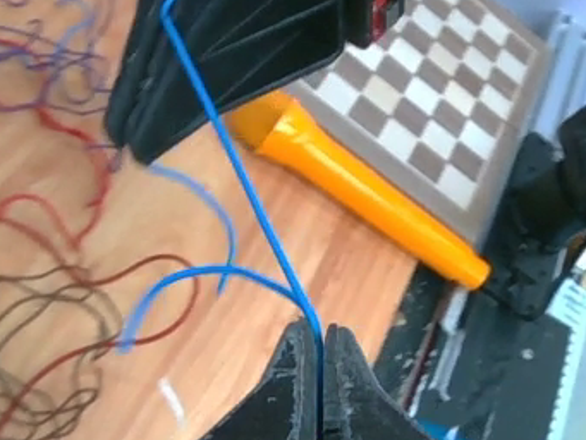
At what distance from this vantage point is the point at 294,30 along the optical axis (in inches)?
9.48

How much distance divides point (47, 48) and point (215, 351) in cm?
24.1

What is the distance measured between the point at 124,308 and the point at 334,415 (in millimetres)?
392

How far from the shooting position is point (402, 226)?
0.566 m

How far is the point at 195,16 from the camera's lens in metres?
0.216

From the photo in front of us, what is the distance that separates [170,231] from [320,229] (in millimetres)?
117

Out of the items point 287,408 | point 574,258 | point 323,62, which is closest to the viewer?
point 287,408

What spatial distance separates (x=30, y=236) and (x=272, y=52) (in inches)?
10.94

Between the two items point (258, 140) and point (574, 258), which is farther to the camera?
point (574, 258)

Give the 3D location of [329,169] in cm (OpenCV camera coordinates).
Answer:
(2.7, -3.7, 55.0)

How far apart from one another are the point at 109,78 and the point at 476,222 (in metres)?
0.308

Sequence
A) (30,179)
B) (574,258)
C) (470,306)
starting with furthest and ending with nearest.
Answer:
(574,258)
(470,306)
(30,179)

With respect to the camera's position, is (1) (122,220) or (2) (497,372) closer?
(1) (122,220)

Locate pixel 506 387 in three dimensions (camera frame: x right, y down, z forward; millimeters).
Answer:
(166, 131, 567)

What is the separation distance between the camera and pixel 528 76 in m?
0.727

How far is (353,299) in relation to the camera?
0.549m

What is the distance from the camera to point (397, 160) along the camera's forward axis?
0.597 m

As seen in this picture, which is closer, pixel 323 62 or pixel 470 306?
pixel 323 62

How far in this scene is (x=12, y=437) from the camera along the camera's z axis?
0.409 metres

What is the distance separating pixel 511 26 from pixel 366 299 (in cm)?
36.1

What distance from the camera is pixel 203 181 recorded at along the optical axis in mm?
537

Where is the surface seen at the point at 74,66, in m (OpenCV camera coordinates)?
(-0.152, -0.107, 0.532)

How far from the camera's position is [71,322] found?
17.80 inches
